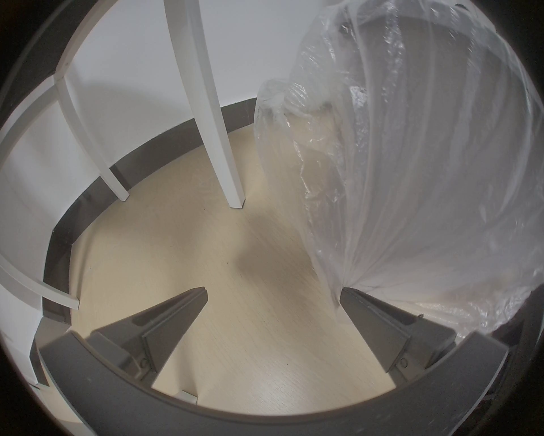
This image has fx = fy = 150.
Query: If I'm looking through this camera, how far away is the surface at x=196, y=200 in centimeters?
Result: 29.6
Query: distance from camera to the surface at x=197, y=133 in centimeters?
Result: 40.2
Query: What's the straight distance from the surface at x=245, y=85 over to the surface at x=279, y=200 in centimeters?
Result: 44.1
